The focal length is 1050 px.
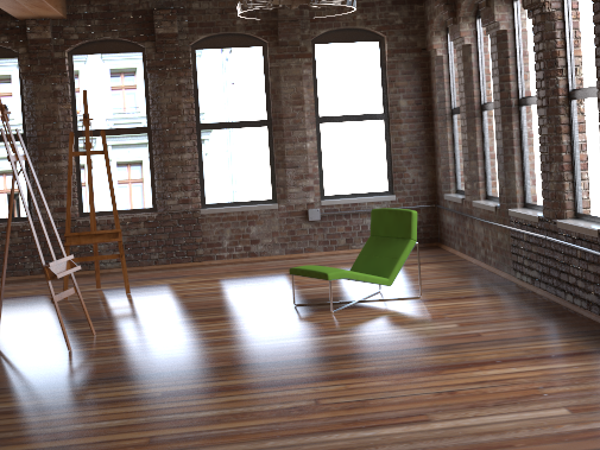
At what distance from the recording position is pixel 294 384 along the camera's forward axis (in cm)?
647

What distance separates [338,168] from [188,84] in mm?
2133

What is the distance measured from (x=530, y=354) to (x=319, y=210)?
669 centimetres

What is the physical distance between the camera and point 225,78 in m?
13.3

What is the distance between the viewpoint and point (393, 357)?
6969 mm

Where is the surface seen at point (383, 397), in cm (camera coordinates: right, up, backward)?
(47, -97, -597)

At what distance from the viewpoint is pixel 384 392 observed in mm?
6074

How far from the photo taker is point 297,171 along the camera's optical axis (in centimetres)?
1322

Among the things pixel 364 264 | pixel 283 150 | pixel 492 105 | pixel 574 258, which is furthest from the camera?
pixel 283 150

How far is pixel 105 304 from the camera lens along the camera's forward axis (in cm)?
1044

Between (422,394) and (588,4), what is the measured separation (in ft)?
11.8

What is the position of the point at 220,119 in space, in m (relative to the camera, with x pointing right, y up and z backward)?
(-0.99, 1.33, -13.29)

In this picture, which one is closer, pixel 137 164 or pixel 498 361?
pixel 498 361

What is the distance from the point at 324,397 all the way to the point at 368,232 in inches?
290

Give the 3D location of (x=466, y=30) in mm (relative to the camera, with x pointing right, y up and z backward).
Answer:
(1800, 2114, -11216)

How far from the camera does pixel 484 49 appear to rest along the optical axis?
11.1 m

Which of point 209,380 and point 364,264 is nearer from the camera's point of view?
point 209,380

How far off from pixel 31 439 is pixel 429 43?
8465mm

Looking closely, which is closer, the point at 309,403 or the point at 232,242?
the point at 309,403

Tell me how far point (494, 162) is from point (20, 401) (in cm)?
596

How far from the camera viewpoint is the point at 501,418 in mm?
5330

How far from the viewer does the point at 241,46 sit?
13231mm

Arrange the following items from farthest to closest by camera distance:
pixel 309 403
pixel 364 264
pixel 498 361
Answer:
pixel 364 264
pixel 498 361
pixel 309 403
